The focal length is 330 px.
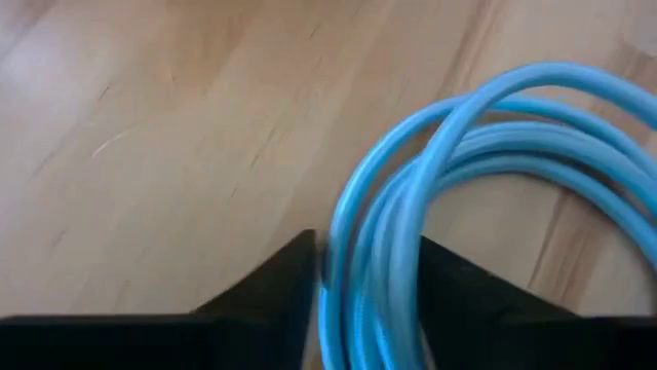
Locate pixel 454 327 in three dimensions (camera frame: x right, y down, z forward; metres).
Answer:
(0.027, 0.031, 0.073)

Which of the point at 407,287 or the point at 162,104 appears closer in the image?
the point at 407,287

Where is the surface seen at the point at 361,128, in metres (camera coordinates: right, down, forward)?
(0.011, -0.021, 0.120)

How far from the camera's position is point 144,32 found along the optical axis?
118 millimetres

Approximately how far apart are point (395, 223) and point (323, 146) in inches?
1.59

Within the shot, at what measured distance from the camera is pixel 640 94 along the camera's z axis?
0.106m

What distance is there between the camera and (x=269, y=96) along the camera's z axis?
119mm

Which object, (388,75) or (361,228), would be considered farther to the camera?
(388,75)

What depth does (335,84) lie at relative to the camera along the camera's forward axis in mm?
122

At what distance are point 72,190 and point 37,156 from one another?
0.016m

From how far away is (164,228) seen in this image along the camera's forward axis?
0.107 m

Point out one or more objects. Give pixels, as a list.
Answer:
- light blue coiled USB cable (493, 134)

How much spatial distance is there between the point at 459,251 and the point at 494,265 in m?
0.013

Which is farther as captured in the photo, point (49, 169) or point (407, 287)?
point (49, 169)

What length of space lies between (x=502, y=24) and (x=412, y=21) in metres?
0.038

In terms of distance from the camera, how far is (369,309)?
0.095 meters

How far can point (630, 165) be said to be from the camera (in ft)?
0.357

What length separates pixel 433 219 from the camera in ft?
0.363
